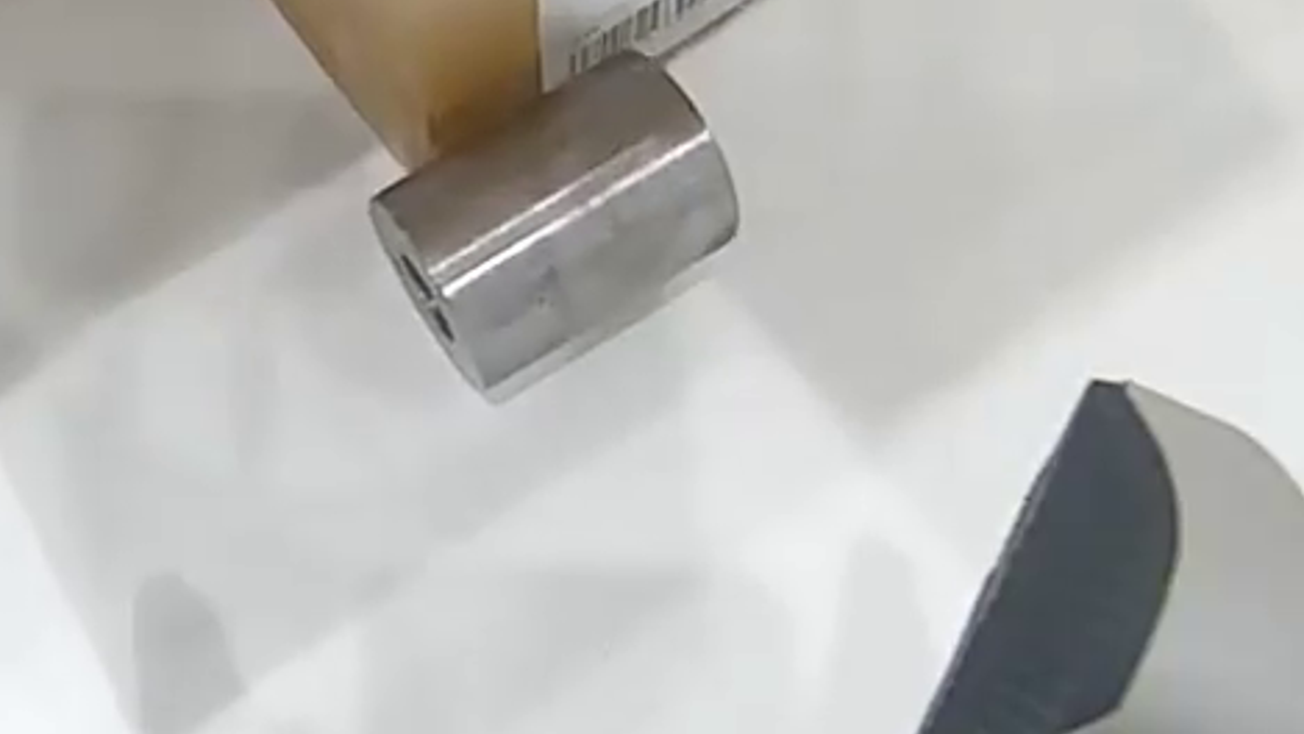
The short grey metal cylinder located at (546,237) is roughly 4.0cm across.
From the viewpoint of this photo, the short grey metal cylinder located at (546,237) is 22.5cm away.
